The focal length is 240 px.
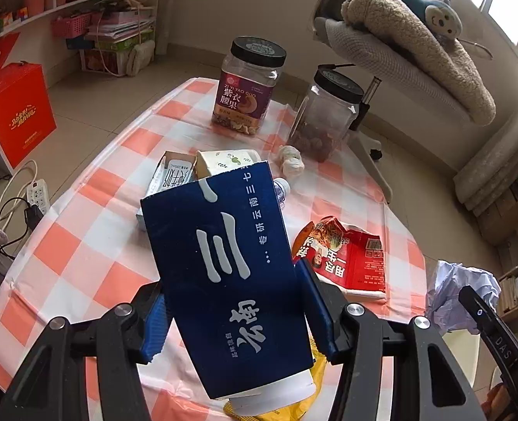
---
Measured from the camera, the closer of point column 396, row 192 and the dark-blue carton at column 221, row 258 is the dark-blue carton at column 221, row 258.
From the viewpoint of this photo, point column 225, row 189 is 0.10 meters away.
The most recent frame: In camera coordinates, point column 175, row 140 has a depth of 0.38 meters.
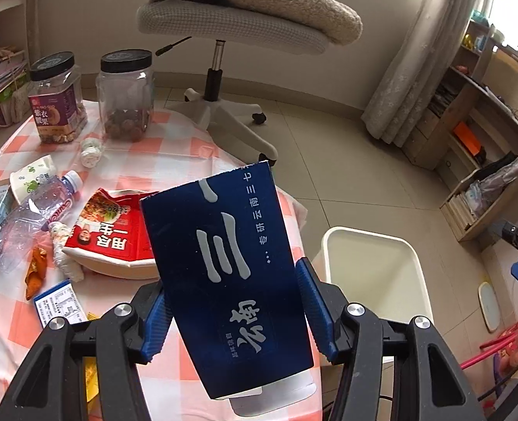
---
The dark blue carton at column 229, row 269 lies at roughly 0.10 meters from the camera.
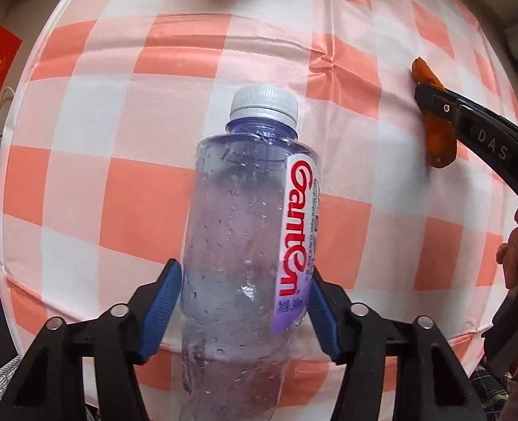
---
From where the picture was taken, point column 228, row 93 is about 0.13 meters away.
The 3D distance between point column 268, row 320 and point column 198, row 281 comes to 0.03 meters.
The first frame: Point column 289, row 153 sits 0.38 meters from the camera.
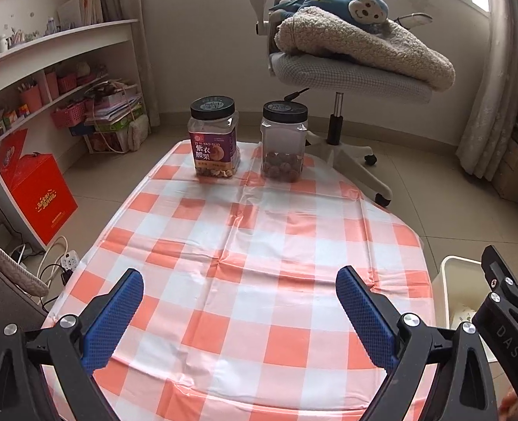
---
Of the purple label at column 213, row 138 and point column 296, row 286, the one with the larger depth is the purple label at column 213, row 138.
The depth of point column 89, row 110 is 0.97 meters.
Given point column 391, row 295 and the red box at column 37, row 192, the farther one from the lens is the red box at column 37, row 192.
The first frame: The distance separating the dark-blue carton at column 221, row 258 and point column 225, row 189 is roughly 0.03 meters.
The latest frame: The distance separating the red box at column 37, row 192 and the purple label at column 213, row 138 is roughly 0.76 meters.
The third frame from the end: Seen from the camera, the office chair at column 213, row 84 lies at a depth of 0.71 meters.
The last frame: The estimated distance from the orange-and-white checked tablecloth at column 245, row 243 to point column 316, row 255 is 0.12 meters.
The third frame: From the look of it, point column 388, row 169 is 0.14 meters from the camera.
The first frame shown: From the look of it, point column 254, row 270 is 0.10 meters from the camera.
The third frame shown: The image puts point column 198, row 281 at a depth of 0.09 meters.
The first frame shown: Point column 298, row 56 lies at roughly 1.04 meters from the camera.
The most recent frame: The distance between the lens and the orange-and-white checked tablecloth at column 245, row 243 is 0.41 meters.
